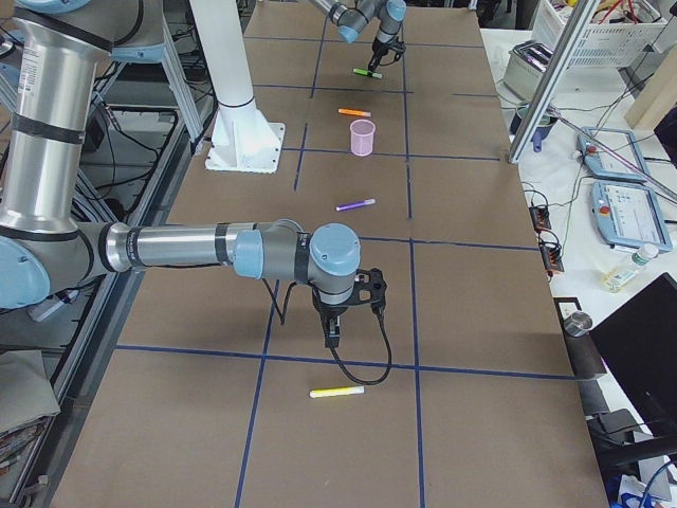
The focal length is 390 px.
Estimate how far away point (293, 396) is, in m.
0.968
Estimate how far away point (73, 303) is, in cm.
190.9
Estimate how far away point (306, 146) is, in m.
1.497
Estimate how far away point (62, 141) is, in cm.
56.8
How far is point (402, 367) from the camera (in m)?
1.007
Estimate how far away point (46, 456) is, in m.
1.630
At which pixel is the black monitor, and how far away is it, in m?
(637, 343), 0.857 m
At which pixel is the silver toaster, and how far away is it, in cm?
(527, 61), 177.0 cm
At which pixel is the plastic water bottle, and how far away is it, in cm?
(625, 269), 118.1 cm
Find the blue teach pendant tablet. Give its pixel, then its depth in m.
(605, 152), 1.545 m
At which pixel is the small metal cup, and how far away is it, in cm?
(578, 324), 108.8 cm
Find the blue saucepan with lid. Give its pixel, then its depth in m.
(544, 124), 1.624 m
